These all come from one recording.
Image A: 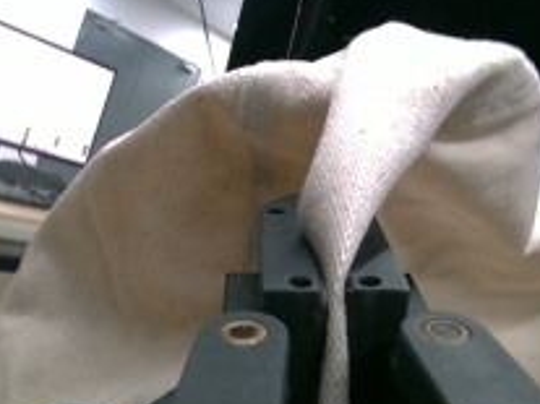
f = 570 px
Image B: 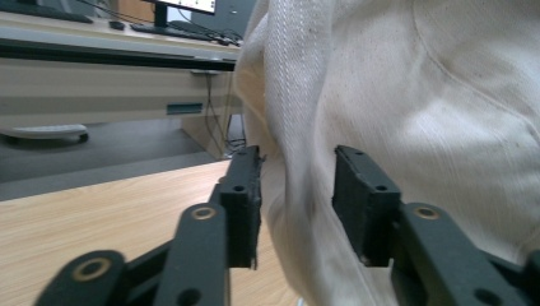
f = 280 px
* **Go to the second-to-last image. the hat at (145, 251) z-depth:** 14 cm.
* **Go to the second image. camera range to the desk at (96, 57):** 95 cm.
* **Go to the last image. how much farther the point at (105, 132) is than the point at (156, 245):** 146 cm.
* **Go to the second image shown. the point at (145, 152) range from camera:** 173 cm.
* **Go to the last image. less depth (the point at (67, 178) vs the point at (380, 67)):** The point at (380, 67).
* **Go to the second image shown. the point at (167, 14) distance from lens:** 176 cm.
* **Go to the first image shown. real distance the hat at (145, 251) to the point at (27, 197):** 184 cm.
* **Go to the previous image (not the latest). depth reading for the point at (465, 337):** 7 cm.
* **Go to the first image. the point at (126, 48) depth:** 473 cm.
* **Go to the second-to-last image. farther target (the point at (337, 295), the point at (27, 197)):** The point at (27, 197).
